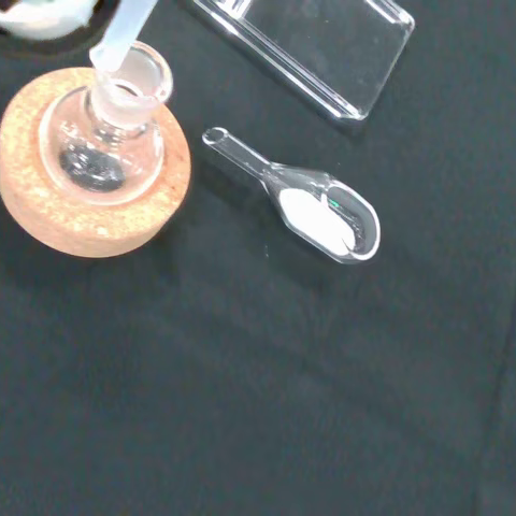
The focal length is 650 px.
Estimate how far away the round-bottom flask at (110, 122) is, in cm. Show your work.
True span: about 4.8 cm
Edge pixels: (84, 87), (154, 181)
Span in the image = sqrt((154 - 84)^2 + (181 - 87)^2) = 117 px
Distance from the camera = focal length * true span / span in the image = 650 * 4.8 / 117 = 26.7 cm
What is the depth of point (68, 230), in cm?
26.8
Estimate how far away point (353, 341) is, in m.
0.343
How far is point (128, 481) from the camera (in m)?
0.274
